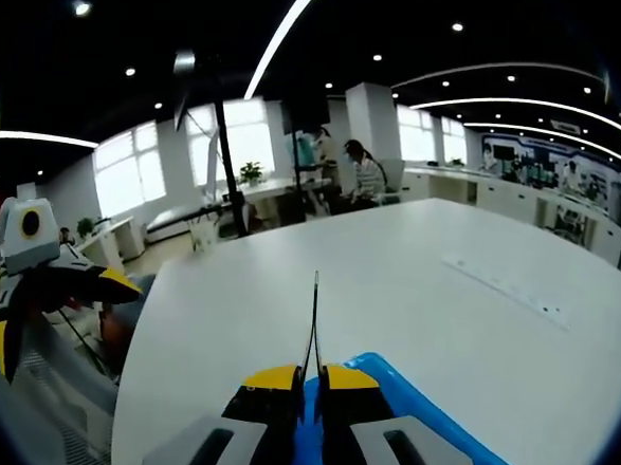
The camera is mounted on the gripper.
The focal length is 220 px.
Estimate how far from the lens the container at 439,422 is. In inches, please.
3.3
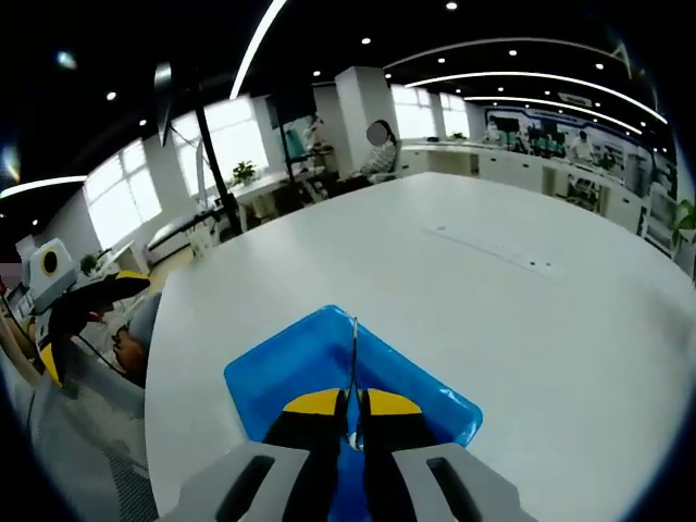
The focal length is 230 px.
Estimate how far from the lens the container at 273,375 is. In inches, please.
7.7
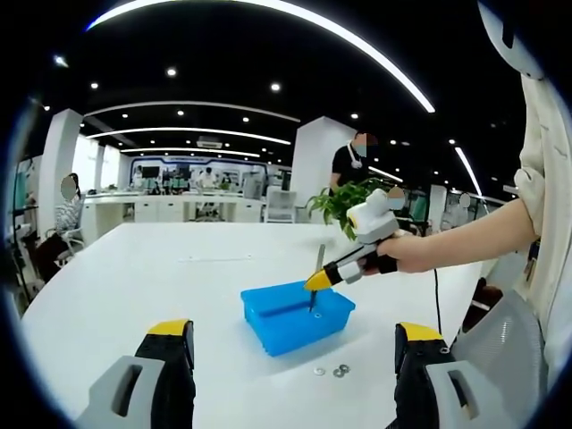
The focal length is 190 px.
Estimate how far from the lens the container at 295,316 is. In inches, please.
13.1
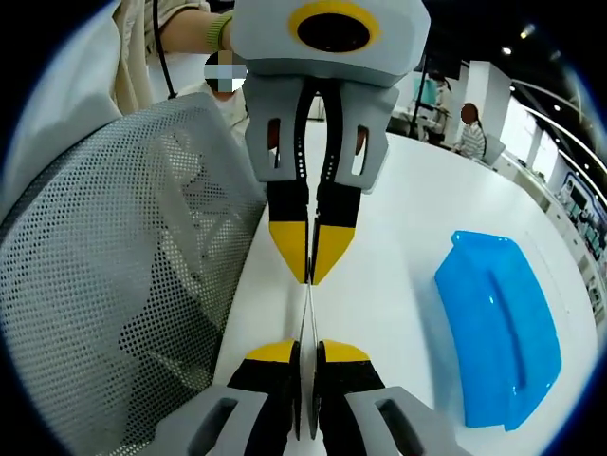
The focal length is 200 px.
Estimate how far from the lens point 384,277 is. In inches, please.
6.5
